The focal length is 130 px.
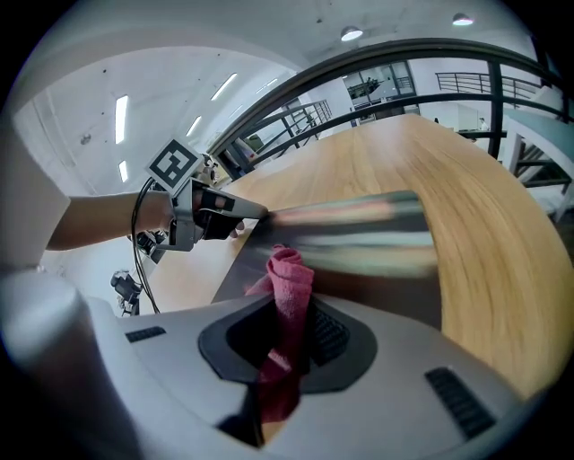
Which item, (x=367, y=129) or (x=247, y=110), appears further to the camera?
(x=247, y=110)

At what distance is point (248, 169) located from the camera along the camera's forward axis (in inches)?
31.04

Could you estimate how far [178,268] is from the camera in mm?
313

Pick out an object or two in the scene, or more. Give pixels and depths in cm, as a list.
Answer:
- pink cloth (289,274): 8.9 cm

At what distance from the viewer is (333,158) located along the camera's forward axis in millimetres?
274

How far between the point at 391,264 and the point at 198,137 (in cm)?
683.2

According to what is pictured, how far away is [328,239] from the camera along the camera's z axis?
0.138 metres

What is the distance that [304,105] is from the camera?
2243 millimetres

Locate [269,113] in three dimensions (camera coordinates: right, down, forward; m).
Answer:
(-0.093, -0.514, 0.506)

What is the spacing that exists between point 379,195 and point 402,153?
0.119 m

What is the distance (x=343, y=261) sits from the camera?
4.47 inches

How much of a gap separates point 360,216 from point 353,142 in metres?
0.262

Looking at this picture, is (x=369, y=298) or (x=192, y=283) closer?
(x=369, y=298)

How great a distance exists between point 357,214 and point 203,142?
6.792 metres

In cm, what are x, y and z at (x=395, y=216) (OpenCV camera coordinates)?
(10.4, -1.0, 11.3)

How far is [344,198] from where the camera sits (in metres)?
0.170

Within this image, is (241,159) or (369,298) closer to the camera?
(369,298)

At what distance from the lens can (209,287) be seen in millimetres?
185
